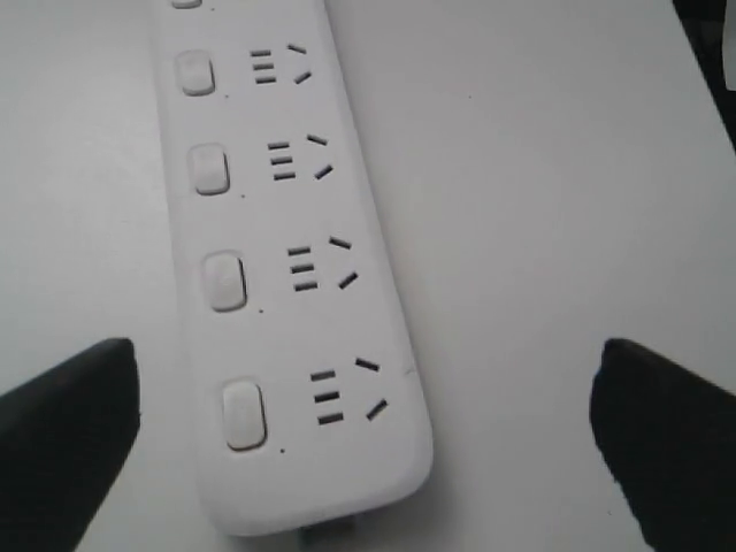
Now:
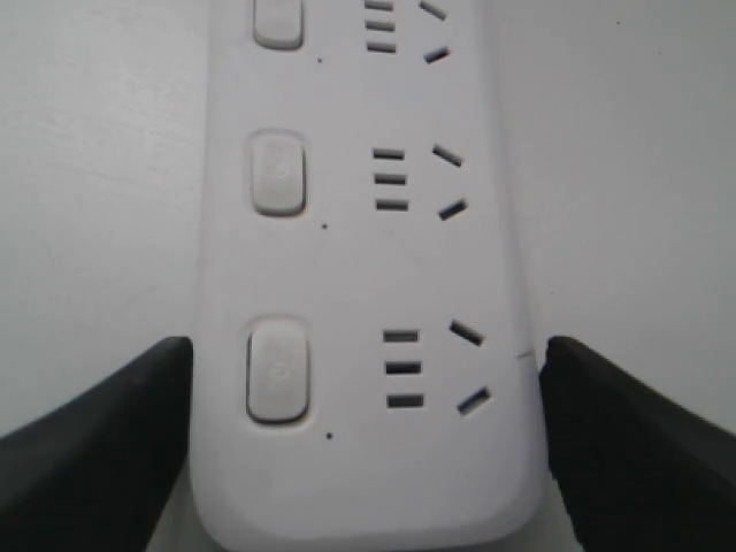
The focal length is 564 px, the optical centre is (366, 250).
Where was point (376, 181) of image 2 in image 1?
[293, 271]
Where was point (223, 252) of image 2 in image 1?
[189, 341]
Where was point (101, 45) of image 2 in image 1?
[96, 202]
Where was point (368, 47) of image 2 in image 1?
[273, 179]
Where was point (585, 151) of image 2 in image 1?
[458, 209]
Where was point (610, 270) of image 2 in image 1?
[483, 297]
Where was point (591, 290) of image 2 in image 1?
[470, 314]
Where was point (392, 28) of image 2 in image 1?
[288, 161]
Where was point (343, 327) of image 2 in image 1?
[273, 377]
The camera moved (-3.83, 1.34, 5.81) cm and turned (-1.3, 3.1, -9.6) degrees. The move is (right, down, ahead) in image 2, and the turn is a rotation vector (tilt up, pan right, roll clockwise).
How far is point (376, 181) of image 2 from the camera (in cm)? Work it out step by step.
Match in image 1: (293, 271)
Lens distortion: small
Corrected for the turn = (293, 271) rotated by (1.3, -3.1, 9.6) degrees = (260, 243)
Parallax in x = 260 − 376 = -116 px
Pixels from centre = 260 − 366 = -106 px
Depth = (focal length × move right − pixels from centre × move ahead) ÷ parallax = (564 × (-3.83) − (-106) × 5.81) ÷ (-116) = (-2160.12 − (-615.86)) ÷ (-116) = -1544.26 ÷ (-116) = 13.3 cm
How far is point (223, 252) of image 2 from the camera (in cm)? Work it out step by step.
Match in image 1: (189, 341)
Lens distortion: small
Corrected for the turn = (189, 341) rotated by (1.3, -3.1, 9.6) degrees = (144, 296)
Parallax in x = 144 − 223 = -79 px
Pixels from centre = 144 − 366 = -222 px
Depth = (focal length × move right − pixels from centre × move ahead) ÷ parallax = (564 × (-3.83) − (-222) × 5.81) ÷ (-79) = (-2160.12 − (-1289.82)) ÷ (-79) = -870.3 ÷ (-79) = 11.0 cm
